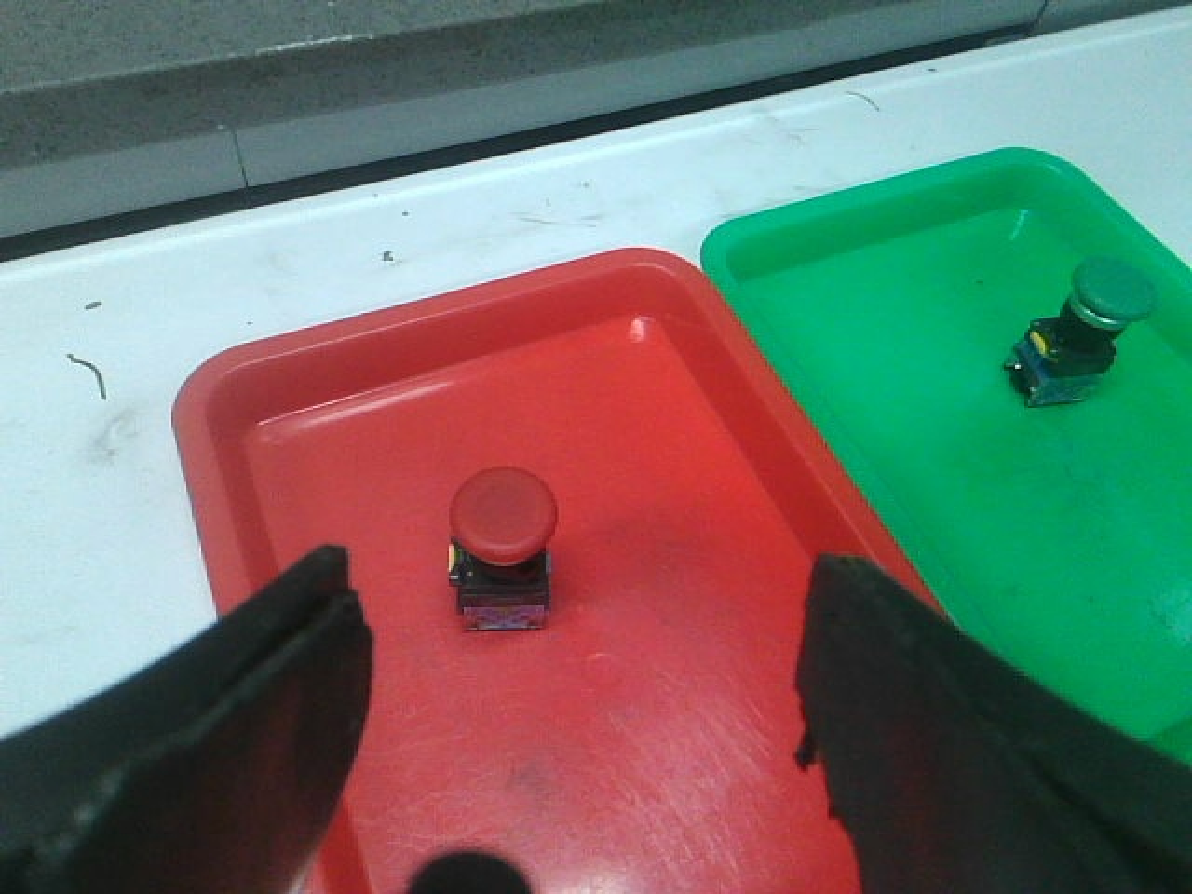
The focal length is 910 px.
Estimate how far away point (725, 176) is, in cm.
57.2
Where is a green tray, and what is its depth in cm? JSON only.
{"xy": [969, 449], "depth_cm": 45.6}
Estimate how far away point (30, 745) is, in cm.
6.8
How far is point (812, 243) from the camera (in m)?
0.519
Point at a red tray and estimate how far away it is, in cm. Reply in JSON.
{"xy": [690, 747], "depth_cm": 35.4}
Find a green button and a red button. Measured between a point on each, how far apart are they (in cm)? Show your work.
Green button: pixel (1090, 330), depth ~ 43.4 cm
Red button: pixel (500, 544), depth ~ 31.6 cm
Difference across the image ~ 27.9 cm
Depth difference = 43.4 - 31.6 = 11.8 cm
Distance = sqrt(difference across the image**2 + depth difference**2) = sqrt(27.9**2 + 11.8**2) = 30.3 cm
